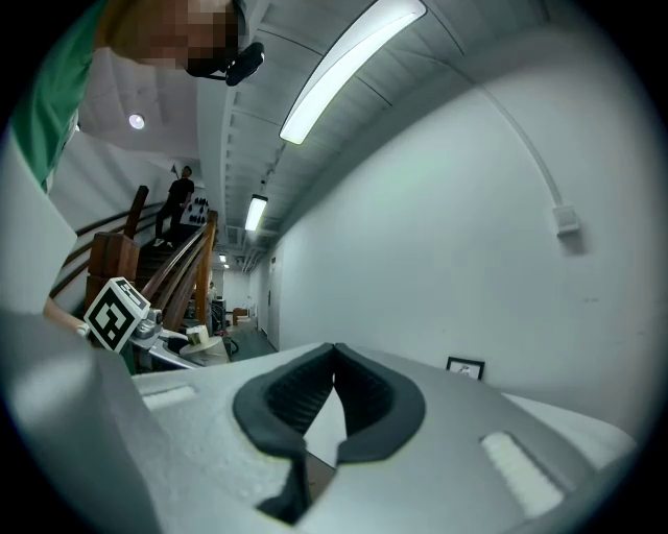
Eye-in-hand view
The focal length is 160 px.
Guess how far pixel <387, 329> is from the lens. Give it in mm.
The depth is 820 mm.
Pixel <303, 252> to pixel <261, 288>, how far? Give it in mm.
Around 2831 mm, point to point.
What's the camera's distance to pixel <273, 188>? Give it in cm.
It's about 203.5 cm away.
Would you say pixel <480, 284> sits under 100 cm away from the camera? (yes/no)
yes
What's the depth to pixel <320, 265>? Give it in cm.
151.3 cm.
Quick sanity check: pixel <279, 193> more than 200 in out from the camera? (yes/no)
no
